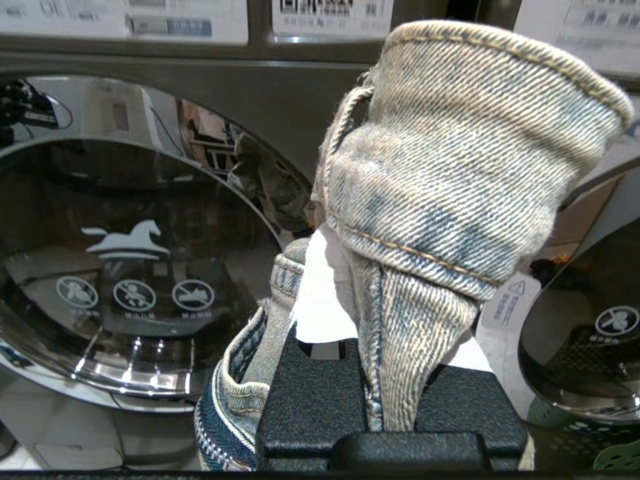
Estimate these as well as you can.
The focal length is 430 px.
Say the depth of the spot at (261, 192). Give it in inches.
18.5 in
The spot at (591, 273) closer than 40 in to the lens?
yes
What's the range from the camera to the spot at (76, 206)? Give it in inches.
19.2 in
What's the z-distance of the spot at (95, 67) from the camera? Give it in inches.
14.8 in
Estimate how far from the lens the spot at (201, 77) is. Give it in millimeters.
383 mm
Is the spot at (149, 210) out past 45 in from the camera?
no
